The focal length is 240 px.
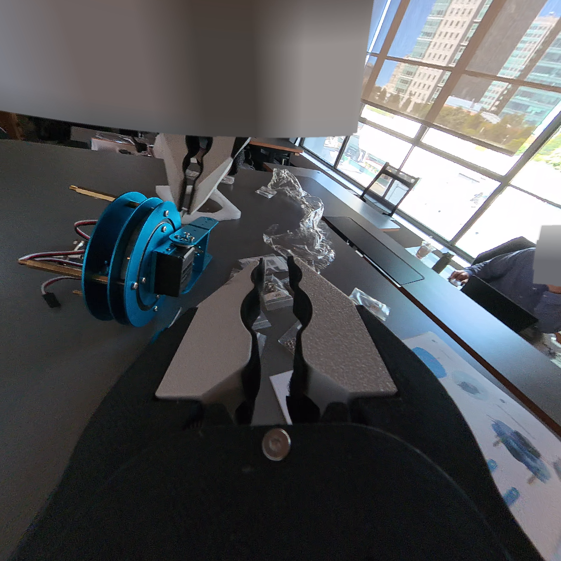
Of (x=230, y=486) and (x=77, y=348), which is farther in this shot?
(x=77, y=348)

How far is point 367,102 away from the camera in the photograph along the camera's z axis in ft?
11.90

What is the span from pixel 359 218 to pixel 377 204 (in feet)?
7.27

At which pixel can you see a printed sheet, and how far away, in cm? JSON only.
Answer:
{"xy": [501, 440], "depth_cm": 24.6}

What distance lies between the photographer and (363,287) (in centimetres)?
40.9

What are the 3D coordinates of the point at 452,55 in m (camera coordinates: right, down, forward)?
(2.023, -2.641, 2.765)

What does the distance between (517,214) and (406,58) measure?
2496mm

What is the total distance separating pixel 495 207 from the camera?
2.68 m

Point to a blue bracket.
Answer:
(197, 233)

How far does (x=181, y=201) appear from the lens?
202 millimetres

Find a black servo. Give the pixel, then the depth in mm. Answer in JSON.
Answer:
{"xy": [170, 273], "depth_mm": 210}

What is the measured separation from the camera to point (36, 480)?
0.475 feet

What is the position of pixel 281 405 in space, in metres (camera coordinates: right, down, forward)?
(0.001, 0.118, 0.221)

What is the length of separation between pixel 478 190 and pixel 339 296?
12.145 feet

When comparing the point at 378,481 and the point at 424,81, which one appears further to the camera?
the point at 424,81

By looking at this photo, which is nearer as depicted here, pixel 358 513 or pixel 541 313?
pixel 358 513

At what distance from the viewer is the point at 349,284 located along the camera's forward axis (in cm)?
40.5

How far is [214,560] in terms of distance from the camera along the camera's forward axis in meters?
0.04

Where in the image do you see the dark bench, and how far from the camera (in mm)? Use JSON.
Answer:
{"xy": [45, 349], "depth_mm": 199}

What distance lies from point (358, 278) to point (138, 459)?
41.8 centimetres

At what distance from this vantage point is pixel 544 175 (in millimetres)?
2342

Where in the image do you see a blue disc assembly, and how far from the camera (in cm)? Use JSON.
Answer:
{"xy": [130, 261], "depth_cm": 16.9}
